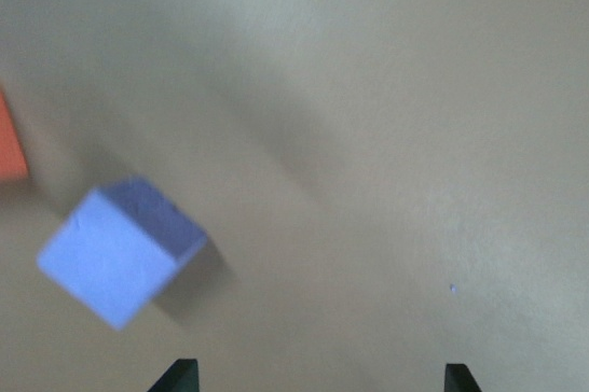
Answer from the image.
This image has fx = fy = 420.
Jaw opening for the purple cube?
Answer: roughly 65 mm
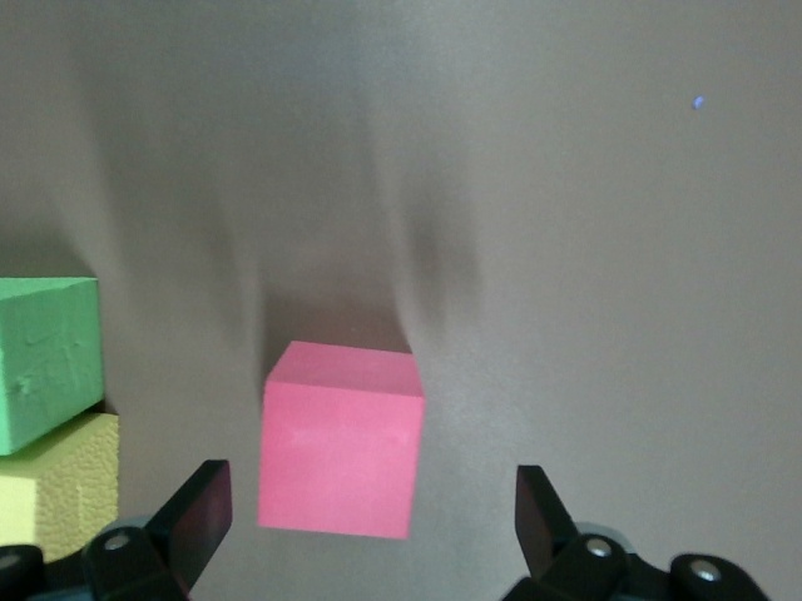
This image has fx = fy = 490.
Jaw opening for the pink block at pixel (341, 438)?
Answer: roughly 58 mm
